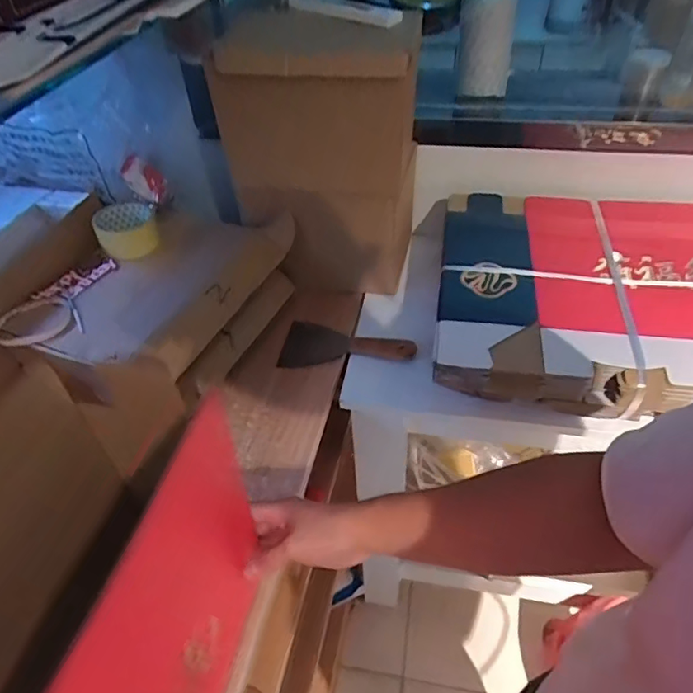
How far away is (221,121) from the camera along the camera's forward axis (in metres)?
0.683

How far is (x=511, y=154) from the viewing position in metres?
0.868

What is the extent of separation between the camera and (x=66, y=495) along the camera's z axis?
2.110 feet

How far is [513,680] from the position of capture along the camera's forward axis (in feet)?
3.890

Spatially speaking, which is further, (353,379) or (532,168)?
(532,168)

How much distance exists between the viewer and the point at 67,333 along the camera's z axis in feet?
2.096

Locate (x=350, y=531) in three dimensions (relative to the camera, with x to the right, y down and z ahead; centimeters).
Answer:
(0.3, 15.6, 44.7)

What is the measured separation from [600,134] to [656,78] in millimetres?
149

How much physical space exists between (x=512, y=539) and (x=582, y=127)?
85.3 centimetres

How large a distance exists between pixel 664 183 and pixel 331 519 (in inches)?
29.27

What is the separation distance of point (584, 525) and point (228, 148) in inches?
23.95

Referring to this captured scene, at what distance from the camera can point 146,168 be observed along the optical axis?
31.86 inches

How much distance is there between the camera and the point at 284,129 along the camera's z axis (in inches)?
25.99

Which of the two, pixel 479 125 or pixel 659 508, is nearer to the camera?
pixel 659 508

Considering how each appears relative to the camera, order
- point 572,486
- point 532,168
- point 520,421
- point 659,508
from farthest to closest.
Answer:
point 532,168, point 520,421, point 572,486, point 659,508

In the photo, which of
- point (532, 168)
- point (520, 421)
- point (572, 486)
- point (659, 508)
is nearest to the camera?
point (659, 508)

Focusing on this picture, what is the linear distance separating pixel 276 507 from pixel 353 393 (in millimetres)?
261

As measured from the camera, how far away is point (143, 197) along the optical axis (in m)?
0.806

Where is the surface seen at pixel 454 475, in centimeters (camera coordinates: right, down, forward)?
(24.0, 28.6, 117.2)

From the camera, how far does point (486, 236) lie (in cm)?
79.9

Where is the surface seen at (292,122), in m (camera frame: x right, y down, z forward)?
(-0.066, -0.274, 0.647)

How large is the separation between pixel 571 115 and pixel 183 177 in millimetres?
653
